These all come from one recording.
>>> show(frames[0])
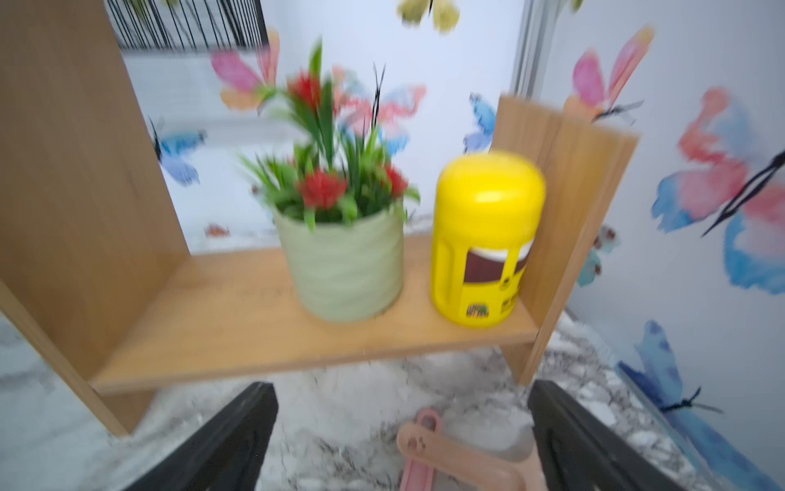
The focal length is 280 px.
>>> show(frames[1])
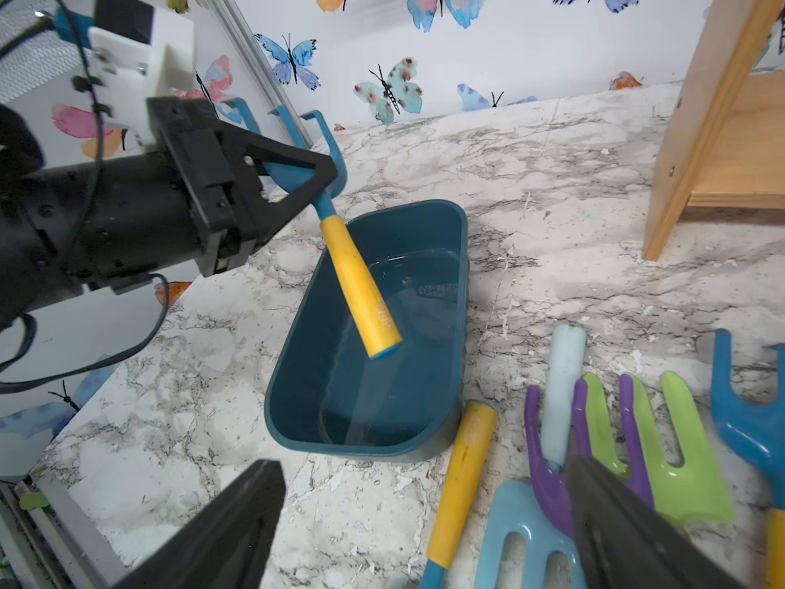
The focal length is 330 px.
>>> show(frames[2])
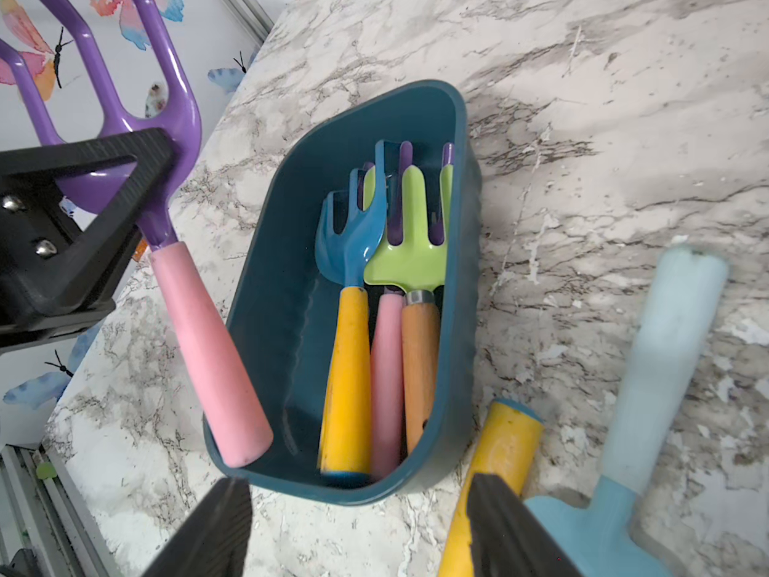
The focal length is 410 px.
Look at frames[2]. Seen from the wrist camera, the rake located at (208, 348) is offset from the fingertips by 2.2 inches left.
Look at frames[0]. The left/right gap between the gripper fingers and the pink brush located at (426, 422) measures 1.1 inches right.
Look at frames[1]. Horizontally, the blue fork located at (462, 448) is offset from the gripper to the right.
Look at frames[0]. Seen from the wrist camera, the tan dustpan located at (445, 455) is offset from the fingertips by 1.5 inches right.
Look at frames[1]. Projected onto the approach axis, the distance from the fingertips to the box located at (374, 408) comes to 6.5 inches.
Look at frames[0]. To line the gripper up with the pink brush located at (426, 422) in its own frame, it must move 6.0 inches down.
